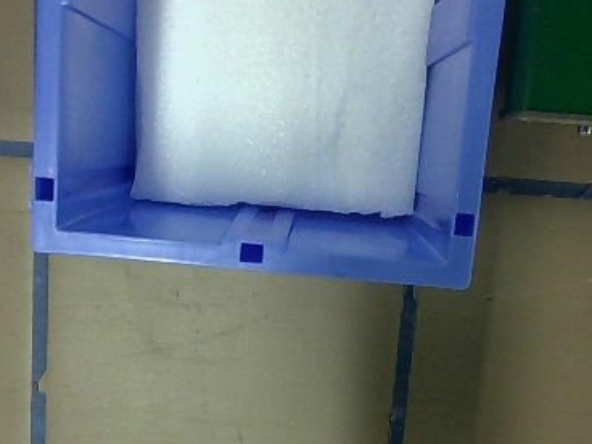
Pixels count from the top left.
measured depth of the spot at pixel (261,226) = 40.2 cm
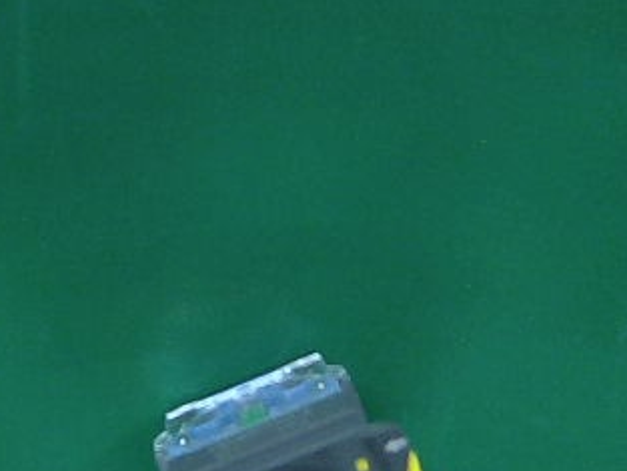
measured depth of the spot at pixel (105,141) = 16.6 cm
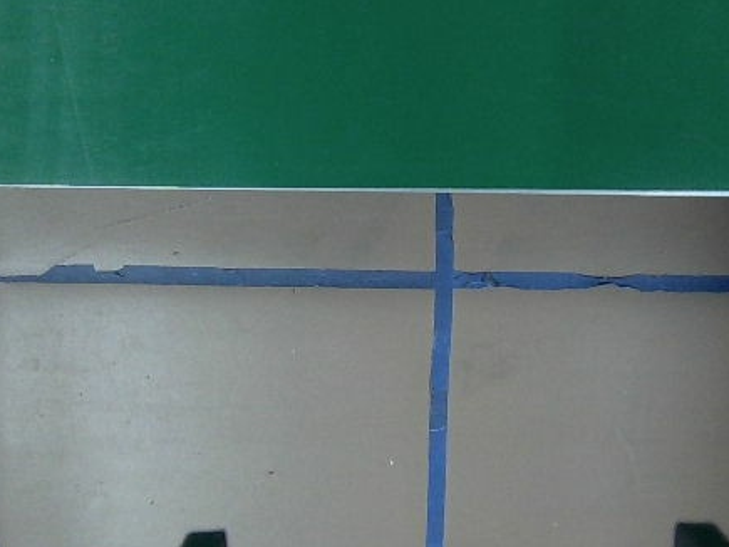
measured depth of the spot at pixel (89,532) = 44.2 cm
